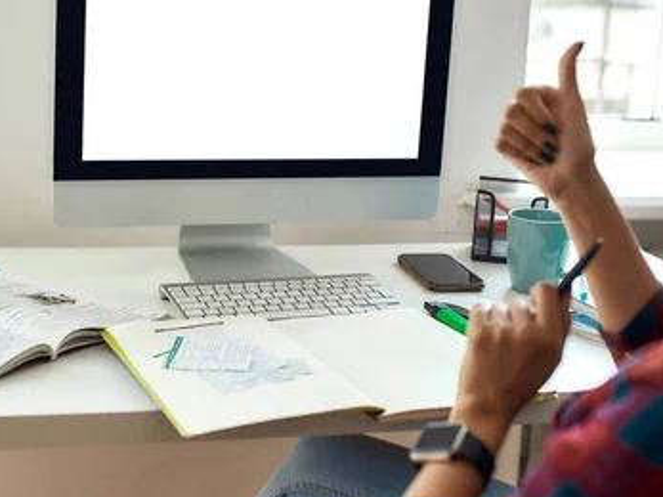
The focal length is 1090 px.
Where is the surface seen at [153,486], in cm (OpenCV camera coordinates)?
(-31, 42, 193)

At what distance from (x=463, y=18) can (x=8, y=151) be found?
32.2 inches

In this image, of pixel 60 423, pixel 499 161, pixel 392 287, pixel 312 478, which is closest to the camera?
pixel 60 423

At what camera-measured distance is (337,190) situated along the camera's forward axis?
4.95 feet

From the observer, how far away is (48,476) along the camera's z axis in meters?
1.87

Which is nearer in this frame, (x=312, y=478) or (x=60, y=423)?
(x=60, y=423)

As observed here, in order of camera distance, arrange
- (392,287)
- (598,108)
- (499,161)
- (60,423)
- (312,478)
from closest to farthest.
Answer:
(60,423)
(312,478)
(392,287)
(499,161)
(598,108)

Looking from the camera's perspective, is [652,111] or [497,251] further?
[652,111]

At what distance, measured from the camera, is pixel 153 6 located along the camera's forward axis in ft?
4.45

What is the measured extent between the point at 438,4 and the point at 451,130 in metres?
0.51

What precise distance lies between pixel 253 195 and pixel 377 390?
0.42m

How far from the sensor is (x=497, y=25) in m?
1.94

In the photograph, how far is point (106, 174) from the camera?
1.39 meters

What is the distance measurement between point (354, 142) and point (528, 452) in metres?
0.74

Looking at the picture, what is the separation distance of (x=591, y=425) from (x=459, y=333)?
60 centimetres

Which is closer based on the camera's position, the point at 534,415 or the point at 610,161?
the point at 534,415

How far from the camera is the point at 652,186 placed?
84.5 inches

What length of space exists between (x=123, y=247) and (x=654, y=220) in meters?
1.07

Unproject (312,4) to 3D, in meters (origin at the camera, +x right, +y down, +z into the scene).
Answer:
(-0.02, -0.32, 1.42)

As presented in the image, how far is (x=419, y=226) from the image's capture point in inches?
77.9

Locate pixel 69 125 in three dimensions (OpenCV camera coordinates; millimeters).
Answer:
(-329, -155, 1348)

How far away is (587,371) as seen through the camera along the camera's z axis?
127 centimetres

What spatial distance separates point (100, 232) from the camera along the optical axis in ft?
6.00
